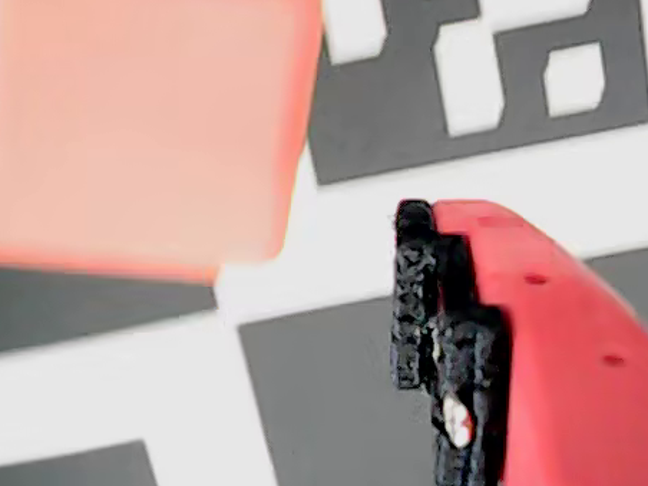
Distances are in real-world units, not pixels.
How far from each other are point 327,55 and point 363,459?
5.0 cm

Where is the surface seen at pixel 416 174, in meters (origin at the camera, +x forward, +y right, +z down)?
(0.099, 0.010, -0.007)

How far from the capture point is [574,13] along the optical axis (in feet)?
0.30

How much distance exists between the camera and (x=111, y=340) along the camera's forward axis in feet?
0.36

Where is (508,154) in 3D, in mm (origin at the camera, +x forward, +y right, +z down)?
(98, 19, -9)

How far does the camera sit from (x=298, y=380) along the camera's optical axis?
0.11 meters

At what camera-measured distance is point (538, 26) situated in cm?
9.2

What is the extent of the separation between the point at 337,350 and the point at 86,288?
2.9 centimetres

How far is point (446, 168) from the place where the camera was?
0.10 metres

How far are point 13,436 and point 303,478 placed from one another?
0.04 metres

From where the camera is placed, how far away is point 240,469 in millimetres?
116

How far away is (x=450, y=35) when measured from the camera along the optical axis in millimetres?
93

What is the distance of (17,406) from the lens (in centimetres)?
11.4

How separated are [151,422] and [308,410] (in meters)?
0.02
